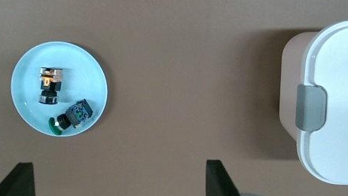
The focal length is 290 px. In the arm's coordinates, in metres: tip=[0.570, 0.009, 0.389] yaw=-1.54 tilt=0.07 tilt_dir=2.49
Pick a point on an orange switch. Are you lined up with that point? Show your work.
Orange switch: pixel (50, 85)
Where the gripper would land: (144, 60)
Offset right in the image ≈ -0.171 m
Offset up in the image ≈ -0.039 m
Image right, in the arm's axes = (cos(yaw), sin(yaw)) = (cos(-1.54), sin(-1.54)) = (0.031, -1.000)
Image up, in the arm's axes = (-sin(yaw), cos(yaw)) = (1.000, 0.031)
Move = offset right × image right + offset up × image up = -0.171 × (0.031, -1.000) + (-0.039) × (1.000, 0.031) = (-0.044, 0.170) m
Target = tip + move = (0.570, 0.009) + (-0.044, 0.170) = (0.526, 0.179) m
Distance to move = √((-0.044)² + 0.170²) = 0.176 m
Lined up (within 0.02 m)? 0.176 ≥ 0.02, so no
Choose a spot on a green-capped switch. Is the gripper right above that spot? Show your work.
Green-capped switch: pixel (72, 117)
Where the gripper would land: (144, 60)
Offset right in the image ≈ -0.135 m
Offset up in the image ≈ -0.102 m
Image right, in the arm's axes = (cos(yaw), sin(yaw)) = (cos(-1.54), sin(-1.54)) = (0.031, -1.000)
Image up, in the arm's axes = (-sin(yaw), cos(yaw)) = (1.000, 0.031)
Move = offset right × image right + offset up × image up = -0.135 × (0.031, -1.000) + (-0.102) × (1.000, 0.031) = (-0.106, 0.132) m
Target = tip + move = (0.570, 0.009) + (-0.106, 0.132) = (0.464, 0.141) m
Distance to move = √((-0.106)² + 0.132²) = 0.169 m
Lined up (within 0.02 m)? 0.169 ≥ 0.02, so no
